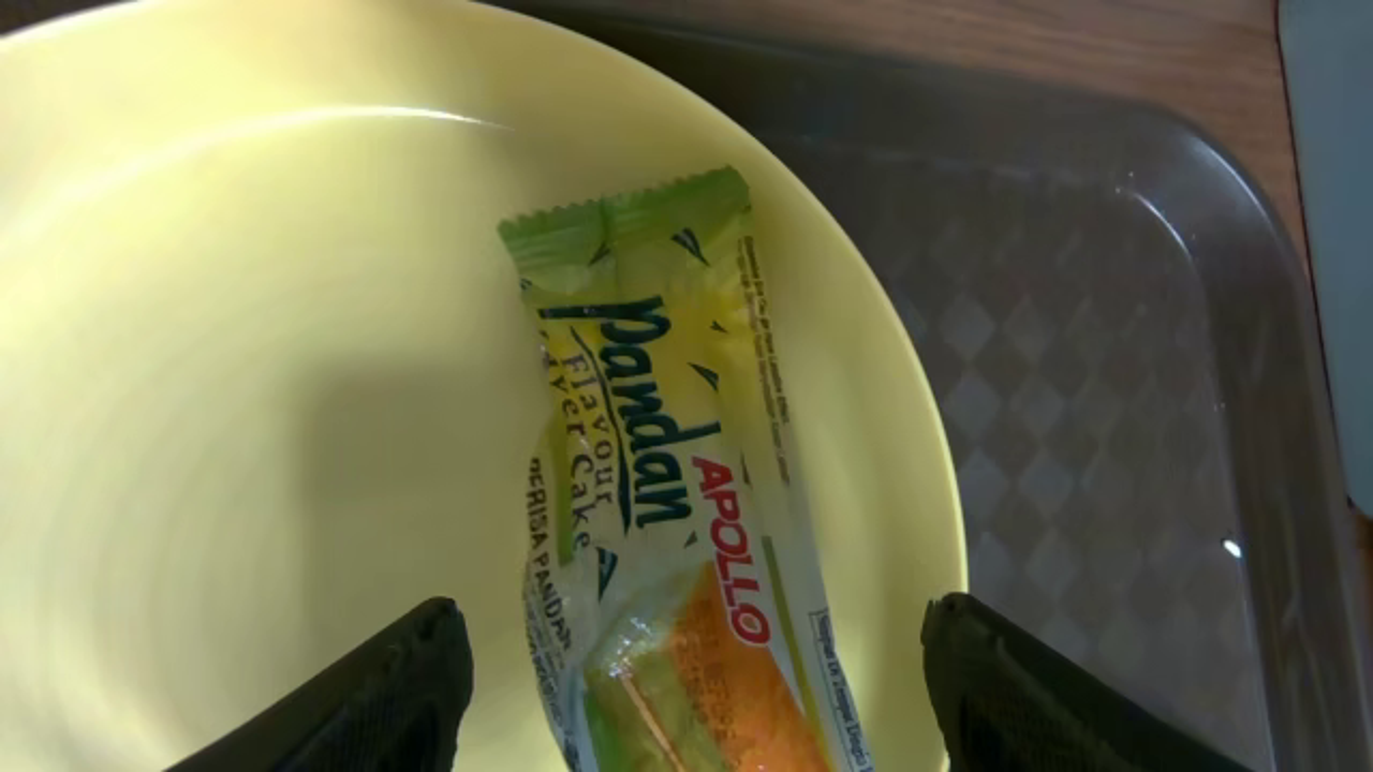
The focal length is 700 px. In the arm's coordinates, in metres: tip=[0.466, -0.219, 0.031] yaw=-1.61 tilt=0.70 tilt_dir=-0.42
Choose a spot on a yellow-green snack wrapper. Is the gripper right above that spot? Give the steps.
Yellow-green snack wrapper: at (689, 672)
Going straight down, the gripper lands at: (650, 615)
Error right in the image ~ 0.007 m
Error up in the image ~ -0.010 m
Image right, in the arm's axes = (cos(yaw), sin(yaw)) = (cos(-1.61), sin(-1.61)) = (-0.039, -0.999)
Image up, in the arm's axes = (-sin(yaw), cos(yaw)) = (0.999, -0.039)
Move = error right * image right + error up * image up = 0.007 * (-0.039, -0.999) + (-0.010) * (0.999, -0.039) = (-0.010, -0.007) m
Target = tip + move = (0.466, -0.219) + (-0.010, -0.007) = (0.456, -0.226) m
Length of the move = sqrt((-0.010)**2 + (-0.007)**2) = 0.012 m
Lined up (within 0.02 m)? 0.012 < 0.02, so yes
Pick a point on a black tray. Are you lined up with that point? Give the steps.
Black tray: at (1069, 236)
Going straight down, the gripper lands at: (650, 615)
Error right in the image ~ 0.108 m
Error up in the image ~ 0.084 m
Image right, in the arm's axes = (cos(yaw), sin(yaw)) = (cos(-1.61), sin(-1.61)) = (-0.039, -0.999)
Image up, in the arm's axes = (-sin(yaw), cos(yaw)) = (0.999, -0.039)
Move = error right * image right + error up * image up = 0.108 * (-0.039, -0.999) + 0.084 * (0.999, -0.039) = (0.080, -0.111) m
Target = tip + move = (0.466, -0.219) + (0.080, -0.111) = (0.546, -0.330) m
Length of the move = sqrt(0.080**2 + (-0.111)**2) = 0.137 m
Lined up (within 0.02 m)? 0.137 >= 0.02, so no
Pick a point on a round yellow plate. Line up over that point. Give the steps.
Round yellow plate: at (273, 153)
Going straight down, the gripper lands at: (650, 615)
Error right in the image ~ -0.063 m
Error up in the image ~ 0.074 m
Image right, in the arm's axes = (cos(yaw), sin(yaw)) = (cos(-1.61), sin(-1.61)) = (-0.039, -0.999)
Image up, in the arm's axes = (-sin(yaw), cos(yaw)) = (0.999, -0.039)
Move = error right * image right + error up * image up = -0.063 * (-0.039, -0.999) + 0.074 * (0.999, -0.039) = (0.076, 0.060) m
Target = tip + move = (0.466, -0.219) + (0.076, 0.060) = (0.542, -0.159) m
Length of the move = sqrt(0.076**2 + 0.060**2) = 0.097 m
Lined up to begin with (within 0.02 m)? 0.097 >= 0.02, so no
